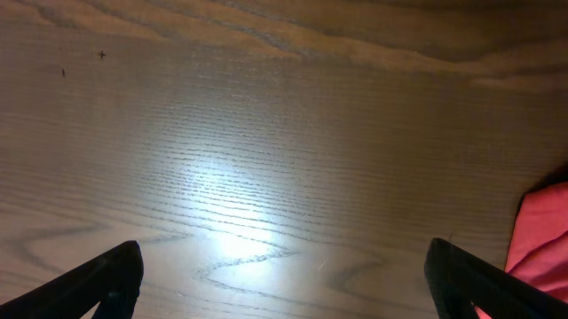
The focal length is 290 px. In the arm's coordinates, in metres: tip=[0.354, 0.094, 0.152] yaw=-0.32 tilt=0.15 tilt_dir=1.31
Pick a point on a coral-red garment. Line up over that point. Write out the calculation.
Coral-red garment: pixel (537, 258)
Going straight down, the gripper lands at: (284, 146)
Error right in the image ≈ 0.241 m
Error up in the image ≈ -0.107 m
Image right, in the arm's axes = (cos(yaw), sin(yaw)) = (cos(-0.32), sin(-0.32)) = (0.949, -0.315)
Image up, in the arm's axes = (-sin(yaw), cos(yaw)) = (0.315, 0.949)
Move = error right × image right + error up × image up = 0.241 × (0.949, -0.315) + (-0.107) × (0.315, 0.949) = (0.195, -0.177) m
Goal = tip + move = (0.354, 0.094) + (0.195, -0.177) = (0.549, -0.083) m
Length of the move = √(0.195² + (-0.177)²) = 0.263 m
Lined up before the move (within 0.02 m)? 0.263 ≥ 0.02, so no
